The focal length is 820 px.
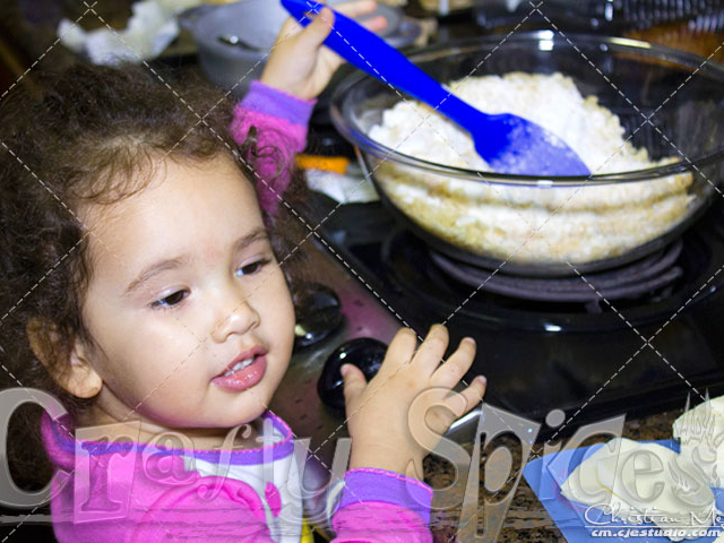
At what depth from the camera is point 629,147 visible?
811mm

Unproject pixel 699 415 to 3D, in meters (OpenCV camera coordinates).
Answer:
(0.24, 0.10, 0.59)

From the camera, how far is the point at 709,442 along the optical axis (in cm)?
56

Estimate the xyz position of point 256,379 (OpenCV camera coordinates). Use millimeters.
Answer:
(-80, 81, 614)

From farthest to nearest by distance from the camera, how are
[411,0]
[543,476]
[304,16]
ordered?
[411,0] → [304,16] → [543,476]

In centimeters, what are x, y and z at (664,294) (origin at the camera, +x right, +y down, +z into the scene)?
(27, 2, 74)

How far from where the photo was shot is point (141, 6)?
132 centimetres

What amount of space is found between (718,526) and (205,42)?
79 centimetres

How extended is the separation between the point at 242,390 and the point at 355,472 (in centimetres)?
10

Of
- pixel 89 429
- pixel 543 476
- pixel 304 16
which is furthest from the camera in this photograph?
pixel 304 16

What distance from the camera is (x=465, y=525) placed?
1.77ft

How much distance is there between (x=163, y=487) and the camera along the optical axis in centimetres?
59

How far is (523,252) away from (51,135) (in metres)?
0.40

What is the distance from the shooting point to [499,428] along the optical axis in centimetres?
61

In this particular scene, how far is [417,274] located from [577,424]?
24 cm

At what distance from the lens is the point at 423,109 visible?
0.83 metres

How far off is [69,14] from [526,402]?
3.64ft

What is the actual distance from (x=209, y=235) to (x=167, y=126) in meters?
0.11

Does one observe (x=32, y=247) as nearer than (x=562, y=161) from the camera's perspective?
Yes

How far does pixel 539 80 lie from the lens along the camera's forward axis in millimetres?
840

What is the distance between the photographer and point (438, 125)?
2.66 ft

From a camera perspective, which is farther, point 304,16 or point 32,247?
point 304,16

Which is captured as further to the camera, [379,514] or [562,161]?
[562,161]
